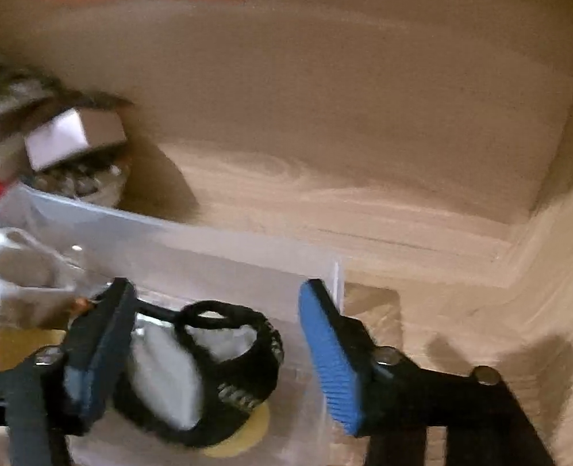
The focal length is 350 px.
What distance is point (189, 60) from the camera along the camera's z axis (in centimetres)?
27.5

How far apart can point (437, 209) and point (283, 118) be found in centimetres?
17.4

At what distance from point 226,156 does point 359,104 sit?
0.135 meters

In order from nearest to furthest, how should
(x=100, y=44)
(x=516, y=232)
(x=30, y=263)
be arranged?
(x=30, y=263) → (x=100, y=44) → (x=516, y=232)

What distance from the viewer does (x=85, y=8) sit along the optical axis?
0.245 m

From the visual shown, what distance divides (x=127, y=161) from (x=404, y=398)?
0.322 m

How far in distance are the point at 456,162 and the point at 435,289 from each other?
119mm

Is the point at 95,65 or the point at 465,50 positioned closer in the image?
the point at 465,50

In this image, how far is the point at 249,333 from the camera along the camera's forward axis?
0.199m

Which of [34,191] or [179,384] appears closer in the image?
[179,384]

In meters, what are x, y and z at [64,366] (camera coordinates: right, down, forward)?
(-0.047, 0.031, 0.063)

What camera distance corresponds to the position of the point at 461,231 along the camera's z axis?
1.120ft

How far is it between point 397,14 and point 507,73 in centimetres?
11.1

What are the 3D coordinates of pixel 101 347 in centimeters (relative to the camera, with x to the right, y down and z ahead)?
(-4.2, 2.8, 7.2)

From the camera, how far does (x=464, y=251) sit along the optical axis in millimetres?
354

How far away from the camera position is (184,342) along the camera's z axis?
179 mm

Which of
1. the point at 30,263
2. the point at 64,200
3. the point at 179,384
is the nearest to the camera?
the point at 179,384

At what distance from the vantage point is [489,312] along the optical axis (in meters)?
0.302

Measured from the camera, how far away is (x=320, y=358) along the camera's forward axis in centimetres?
10.1

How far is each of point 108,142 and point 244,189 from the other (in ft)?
0.463

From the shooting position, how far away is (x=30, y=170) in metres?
0.274

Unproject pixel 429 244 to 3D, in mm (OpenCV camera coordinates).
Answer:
(153, 15, 355)
